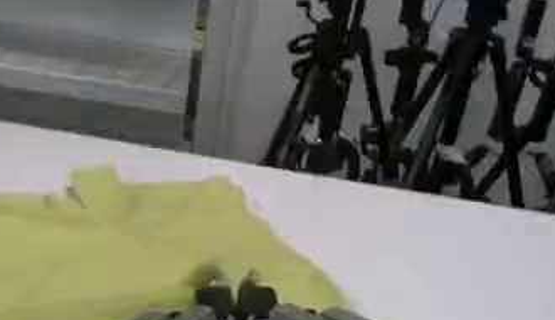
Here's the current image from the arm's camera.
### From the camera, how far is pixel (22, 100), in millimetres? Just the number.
1357

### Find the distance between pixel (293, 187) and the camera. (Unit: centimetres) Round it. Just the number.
52

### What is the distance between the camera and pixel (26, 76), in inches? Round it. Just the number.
39

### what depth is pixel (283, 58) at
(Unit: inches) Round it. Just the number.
58

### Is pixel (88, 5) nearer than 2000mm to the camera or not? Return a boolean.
True

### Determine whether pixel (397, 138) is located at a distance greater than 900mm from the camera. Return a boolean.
True

